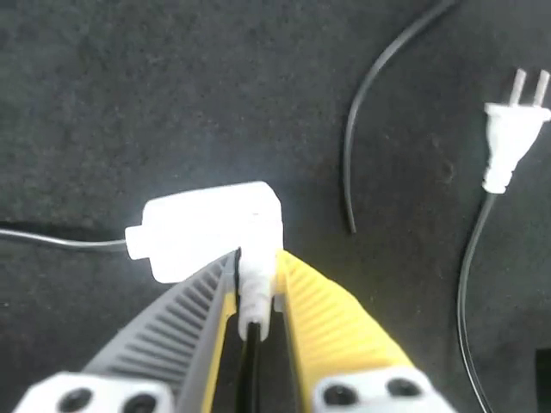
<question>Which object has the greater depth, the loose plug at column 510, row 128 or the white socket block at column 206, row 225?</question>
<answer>the loose plug</answer>
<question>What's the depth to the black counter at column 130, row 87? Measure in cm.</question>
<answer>13.7 cm</answer>
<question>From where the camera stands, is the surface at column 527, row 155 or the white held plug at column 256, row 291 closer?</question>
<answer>the white held plug at column 256, row 291</answer>
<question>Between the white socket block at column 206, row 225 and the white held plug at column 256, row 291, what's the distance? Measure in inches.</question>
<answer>1.3 in</answer>
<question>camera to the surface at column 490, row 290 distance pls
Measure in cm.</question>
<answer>22.8 cm</answer>
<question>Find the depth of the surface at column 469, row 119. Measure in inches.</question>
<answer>7.2 in</answer>
